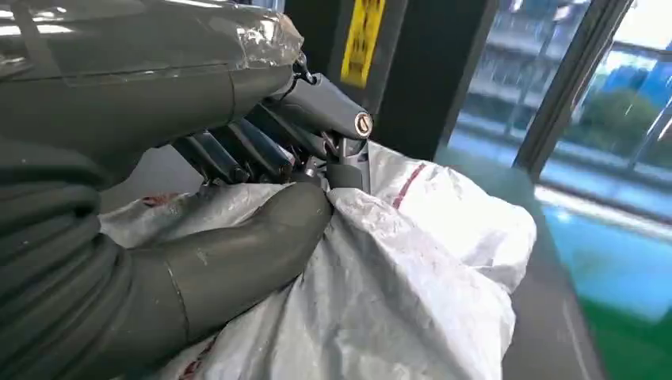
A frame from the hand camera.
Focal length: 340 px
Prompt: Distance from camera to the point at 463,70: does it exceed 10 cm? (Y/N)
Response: Y

